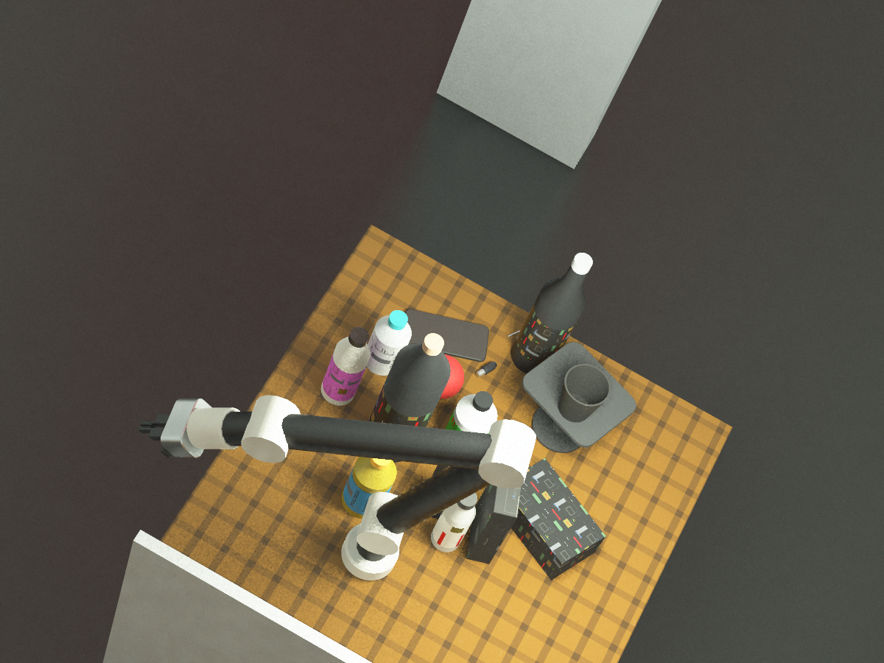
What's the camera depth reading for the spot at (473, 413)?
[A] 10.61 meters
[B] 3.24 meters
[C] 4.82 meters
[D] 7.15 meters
[B] 3.24 meters
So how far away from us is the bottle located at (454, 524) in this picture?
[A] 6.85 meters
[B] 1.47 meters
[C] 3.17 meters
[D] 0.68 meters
[C] 3.17 meters
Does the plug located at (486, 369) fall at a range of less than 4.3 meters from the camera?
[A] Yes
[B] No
[A] Yes
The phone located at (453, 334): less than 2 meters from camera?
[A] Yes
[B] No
[B] No
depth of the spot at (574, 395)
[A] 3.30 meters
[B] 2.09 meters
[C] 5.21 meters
[A] 3.30 meters
